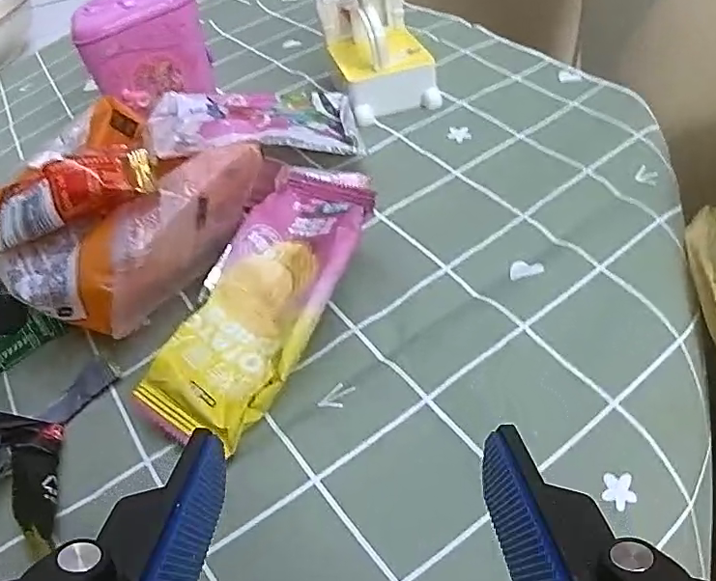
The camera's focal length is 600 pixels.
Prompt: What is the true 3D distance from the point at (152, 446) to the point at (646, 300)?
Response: ~21.1 centimetres.

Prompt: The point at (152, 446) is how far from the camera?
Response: ~22.1 centimetres.

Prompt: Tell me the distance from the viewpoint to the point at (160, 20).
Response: ~31.7 centimetres.

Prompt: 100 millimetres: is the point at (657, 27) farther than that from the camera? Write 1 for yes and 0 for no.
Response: 1

